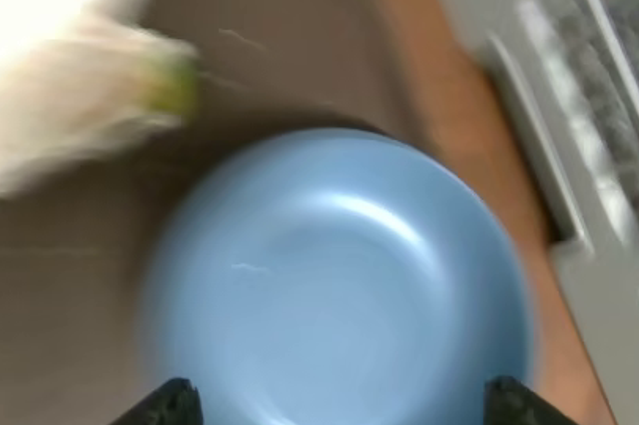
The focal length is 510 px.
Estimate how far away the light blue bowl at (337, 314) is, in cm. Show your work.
Actual size ~ 21.3 cm
Opposite edges: (145, 317), (531, 317)
Apparent size = 531 - 145 = 386 px
Depth = focal length * actual size / apparent size = 510 * 21.3 / 386 = 28.1 cm
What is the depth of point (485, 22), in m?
0.34
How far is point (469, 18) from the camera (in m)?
0.35
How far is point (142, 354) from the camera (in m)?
0.25
